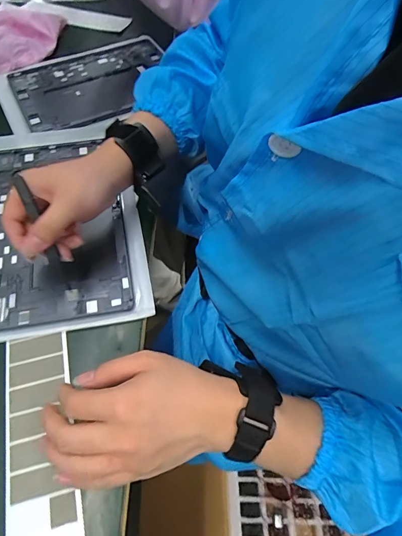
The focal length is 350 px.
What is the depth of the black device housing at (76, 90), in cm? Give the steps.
Endpoints: (12, 91), (162, 52)
Real size ≈ 25.1 cm
Size in pixels = √((162 - 12)² + (91 - 52)²) = 155 px
Distance from the camera = focal length · real size / size in pixels = 350 · 25.1 / 155 = 56.7 cm
